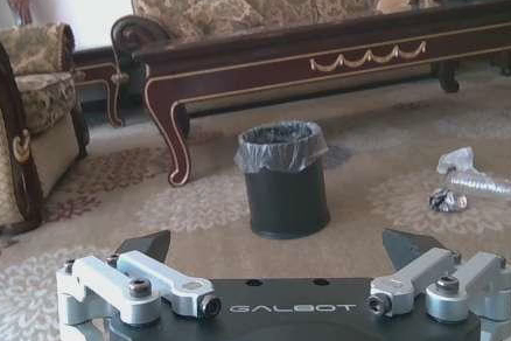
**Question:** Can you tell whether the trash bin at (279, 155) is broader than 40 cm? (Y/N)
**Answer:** N

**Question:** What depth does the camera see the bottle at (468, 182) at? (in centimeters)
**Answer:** 128.7 cm

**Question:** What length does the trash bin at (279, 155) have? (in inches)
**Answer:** 13.0 in

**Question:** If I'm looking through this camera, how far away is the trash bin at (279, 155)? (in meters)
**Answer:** 1.139 m

